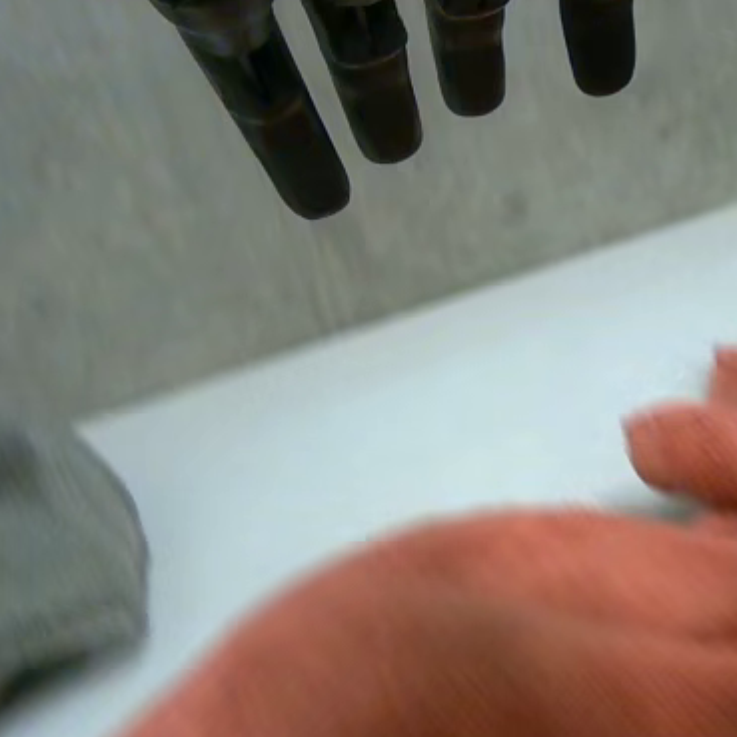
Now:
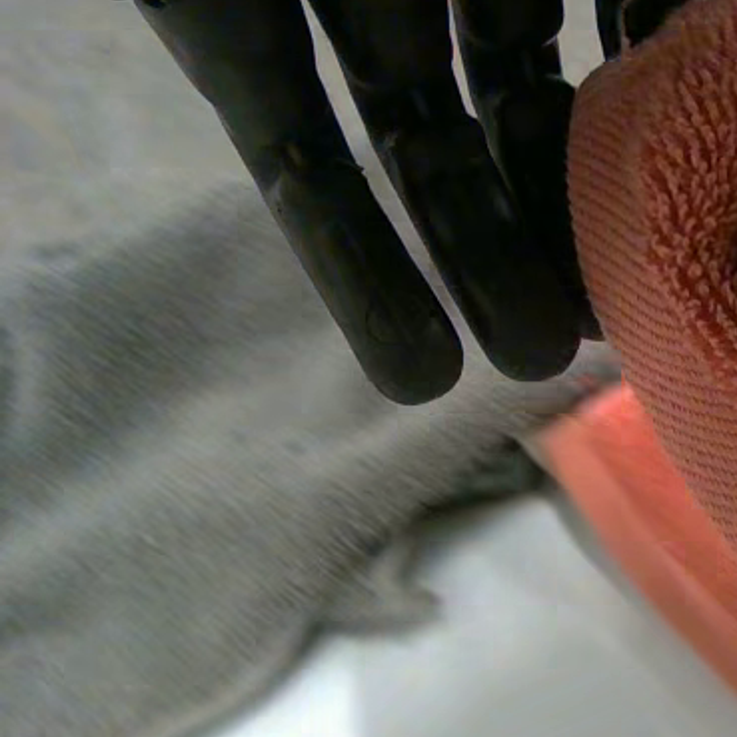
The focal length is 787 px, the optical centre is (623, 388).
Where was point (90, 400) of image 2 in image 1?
out of view
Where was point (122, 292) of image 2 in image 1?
out of view
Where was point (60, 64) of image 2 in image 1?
out of view
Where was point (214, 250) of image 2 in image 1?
out of view
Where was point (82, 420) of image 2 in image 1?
out of view
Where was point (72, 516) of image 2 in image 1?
out of view
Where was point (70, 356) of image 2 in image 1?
out of view
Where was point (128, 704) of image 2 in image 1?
out of view
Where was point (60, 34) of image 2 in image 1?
out of view
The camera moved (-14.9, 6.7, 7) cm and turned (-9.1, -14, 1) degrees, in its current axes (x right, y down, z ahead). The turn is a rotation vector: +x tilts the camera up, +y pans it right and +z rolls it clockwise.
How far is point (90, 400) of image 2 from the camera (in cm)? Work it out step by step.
In image 1: out of view, so can't triangulate
Depth ≈ 27.5 cm
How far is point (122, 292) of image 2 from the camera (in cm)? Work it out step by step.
In image 1: out of view, so can't triangulate
Depth ≈ 27.2 cm
